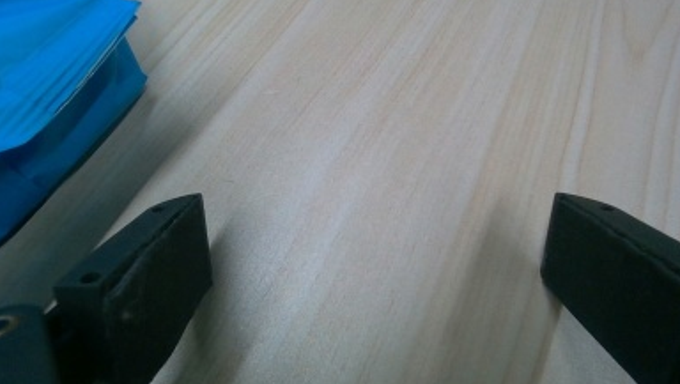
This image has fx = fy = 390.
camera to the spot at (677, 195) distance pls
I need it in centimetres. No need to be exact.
Approximately 11 cm.

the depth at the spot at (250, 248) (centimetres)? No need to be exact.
Around 10 cm.

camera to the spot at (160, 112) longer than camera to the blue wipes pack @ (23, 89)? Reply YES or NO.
YES

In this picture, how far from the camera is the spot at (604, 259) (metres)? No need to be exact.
Close to 0.07 m.

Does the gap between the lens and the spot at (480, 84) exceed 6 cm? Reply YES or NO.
YES

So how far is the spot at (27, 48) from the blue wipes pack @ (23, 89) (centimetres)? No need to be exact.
approx 1 cm

